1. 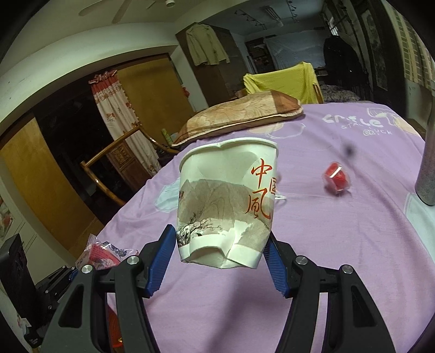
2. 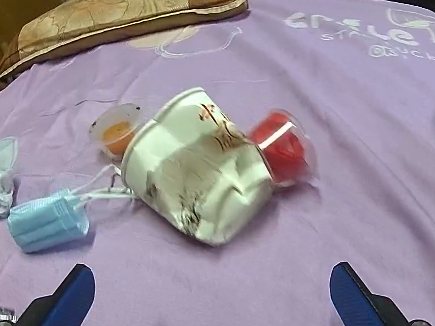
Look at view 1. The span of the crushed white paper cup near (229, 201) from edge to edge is 0.070 metres.
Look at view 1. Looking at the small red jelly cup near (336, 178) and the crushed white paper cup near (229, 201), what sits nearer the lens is the crushed white paper cup.
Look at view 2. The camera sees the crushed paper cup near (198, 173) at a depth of 0.191 metres.
